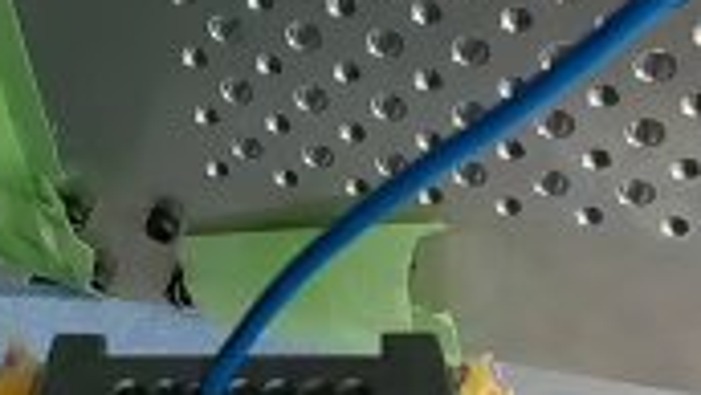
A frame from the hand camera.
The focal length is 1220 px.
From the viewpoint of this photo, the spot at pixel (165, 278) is 38.4 cm away.
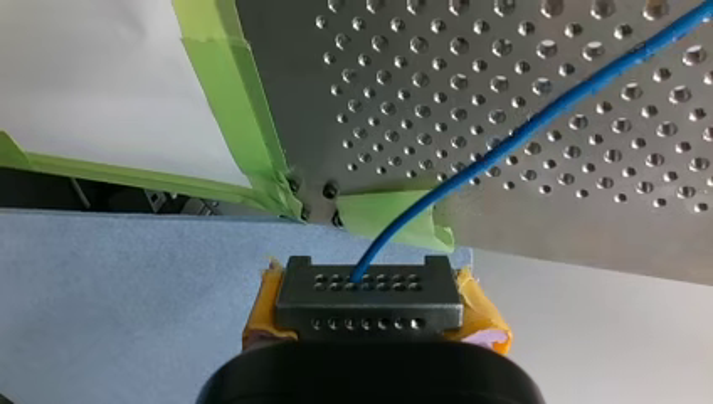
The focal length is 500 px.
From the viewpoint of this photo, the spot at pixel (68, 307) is 52.3 cm away.
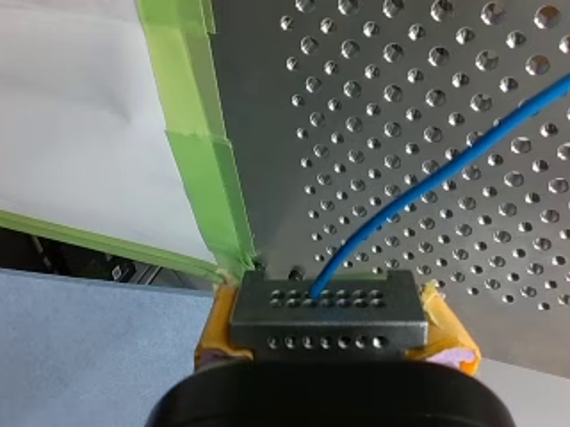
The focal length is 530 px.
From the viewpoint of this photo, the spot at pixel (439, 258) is 31.4 cm away.
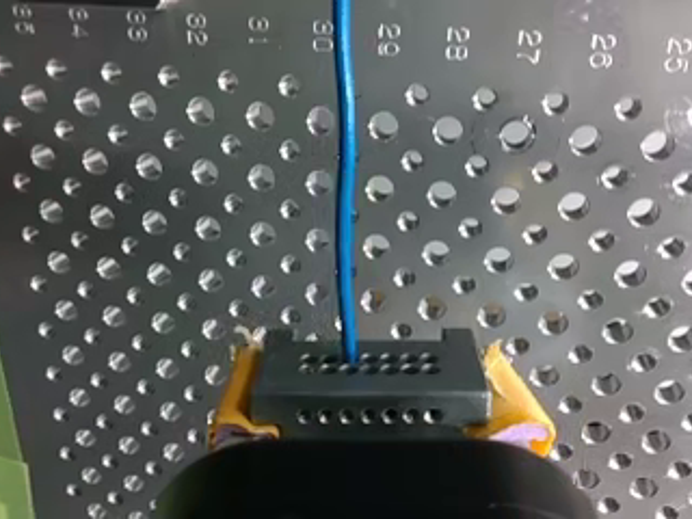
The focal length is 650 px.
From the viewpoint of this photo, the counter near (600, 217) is 19.8 cm away.
